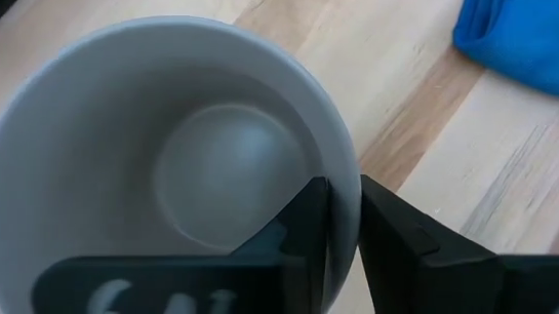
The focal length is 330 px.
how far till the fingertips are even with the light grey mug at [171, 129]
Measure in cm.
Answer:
6.3
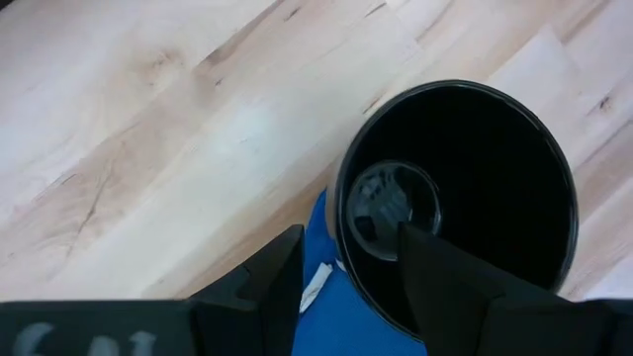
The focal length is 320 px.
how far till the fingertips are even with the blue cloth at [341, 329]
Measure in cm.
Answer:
6.8
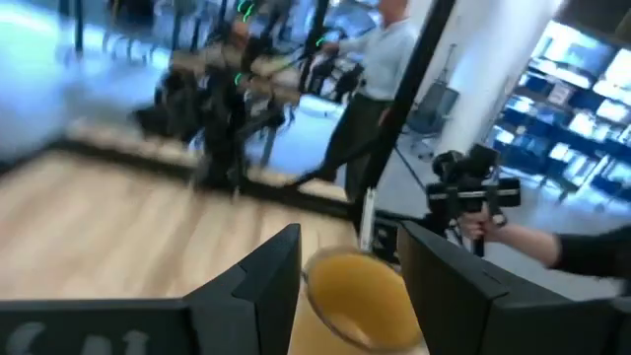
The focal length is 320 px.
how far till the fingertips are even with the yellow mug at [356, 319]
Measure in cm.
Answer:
15.6
